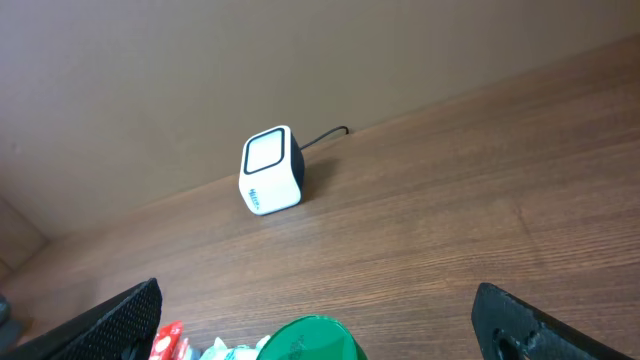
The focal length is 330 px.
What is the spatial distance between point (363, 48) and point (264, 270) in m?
0.38

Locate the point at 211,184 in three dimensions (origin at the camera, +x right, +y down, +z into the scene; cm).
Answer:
(-23.1, 1.2, 71.1)

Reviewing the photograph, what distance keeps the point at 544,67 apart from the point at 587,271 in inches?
15.65

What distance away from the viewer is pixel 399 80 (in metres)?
0.55

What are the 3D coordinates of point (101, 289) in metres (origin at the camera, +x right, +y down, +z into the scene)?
(-0.355, 0.182, 0.529)

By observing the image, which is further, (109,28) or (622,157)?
(109,28)

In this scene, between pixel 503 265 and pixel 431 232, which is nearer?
pixel 503 265

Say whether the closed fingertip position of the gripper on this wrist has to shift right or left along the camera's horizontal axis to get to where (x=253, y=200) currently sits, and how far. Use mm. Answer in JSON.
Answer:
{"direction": "left", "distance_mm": 95}

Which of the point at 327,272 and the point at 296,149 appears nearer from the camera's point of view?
the point at 327,272

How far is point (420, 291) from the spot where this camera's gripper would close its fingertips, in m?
0.21

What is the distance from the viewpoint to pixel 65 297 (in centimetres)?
56.2

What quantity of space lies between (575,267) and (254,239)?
0.36m

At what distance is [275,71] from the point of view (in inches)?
22.50

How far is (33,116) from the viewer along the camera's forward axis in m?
0.70

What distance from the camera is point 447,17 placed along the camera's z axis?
1.600ft

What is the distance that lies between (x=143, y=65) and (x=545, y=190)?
653 mm

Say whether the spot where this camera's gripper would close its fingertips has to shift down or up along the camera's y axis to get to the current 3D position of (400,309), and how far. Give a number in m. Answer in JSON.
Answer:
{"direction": "down", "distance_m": 0.075}

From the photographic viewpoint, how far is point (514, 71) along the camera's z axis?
51.7cm

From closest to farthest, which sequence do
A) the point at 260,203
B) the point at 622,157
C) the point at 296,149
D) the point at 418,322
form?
the point at 418,322 < the point at 622,157 < the point at 260,203 < the point at 296,149

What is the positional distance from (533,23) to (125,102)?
0.73 m

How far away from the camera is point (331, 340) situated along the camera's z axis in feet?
0.60

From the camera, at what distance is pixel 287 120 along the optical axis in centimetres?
62.0

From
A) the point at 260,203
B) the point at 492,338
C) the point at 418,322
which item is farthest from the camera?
the point at 260,203

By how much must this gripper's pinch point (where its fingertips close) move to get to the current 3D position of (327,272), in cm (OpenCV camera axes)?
(1.2, 6.4, 25.0)

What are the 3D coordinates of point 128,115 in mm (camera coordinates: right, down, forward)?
(-387, -131, 661)

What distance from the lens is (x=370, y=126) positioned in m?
0.60

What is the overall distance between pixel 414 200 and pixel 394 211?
2.7cm
